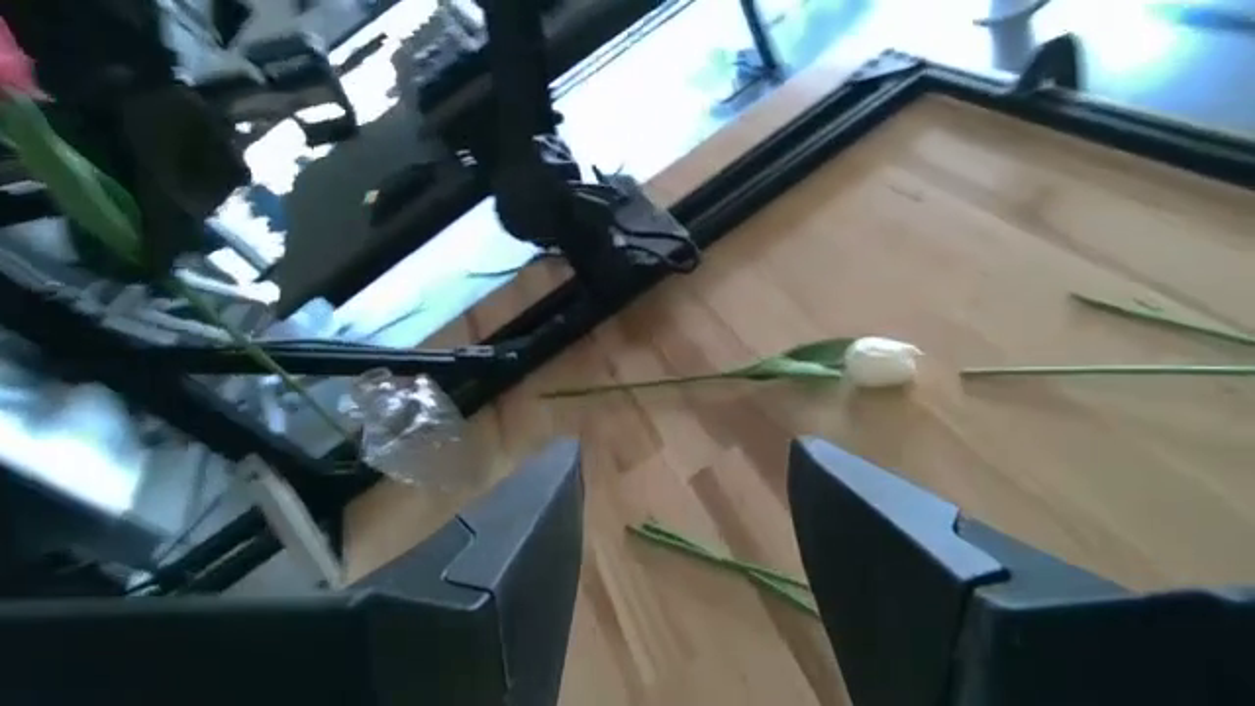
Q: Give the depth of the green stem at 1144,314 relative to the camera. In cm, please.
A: 38.6cm.
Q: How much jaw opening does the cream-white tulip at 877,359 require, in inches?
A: 1.7in.
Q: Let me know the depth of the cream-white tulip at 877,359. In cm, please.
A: 42.9cm.
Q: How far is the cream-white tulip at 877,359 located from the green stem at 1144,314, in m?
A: 0.157m.
